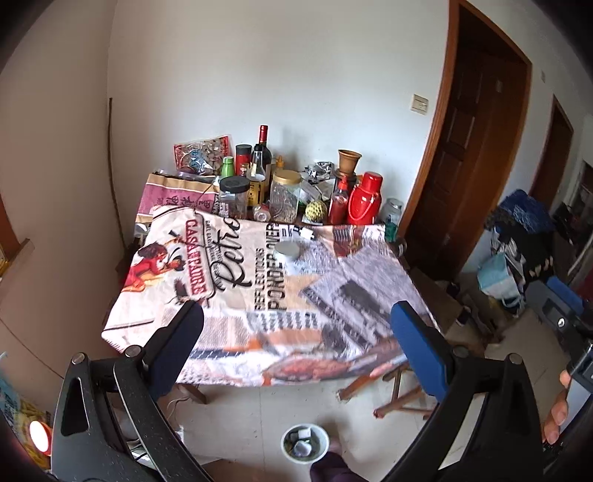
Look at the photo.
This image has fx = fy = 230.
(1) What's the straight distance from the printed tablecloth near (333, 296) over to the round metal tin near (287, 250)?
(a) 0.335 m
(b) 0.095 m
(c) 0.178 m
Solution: (c)
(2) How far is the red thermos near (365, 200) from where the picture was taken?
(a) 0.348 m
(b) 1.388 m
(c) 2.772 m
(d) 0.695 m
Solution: (d)
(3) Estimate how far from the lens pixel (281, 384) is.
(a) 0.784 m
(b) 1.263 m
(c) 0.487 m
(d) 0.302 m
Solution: (c)
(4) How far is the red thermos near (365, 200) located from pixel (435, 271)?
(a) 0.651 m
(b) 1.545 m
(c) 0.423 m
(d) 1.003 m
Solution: (b)
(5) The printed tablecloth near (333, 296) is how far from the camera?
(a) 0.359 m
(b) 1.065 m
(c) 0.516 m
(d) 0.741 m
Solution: (c)
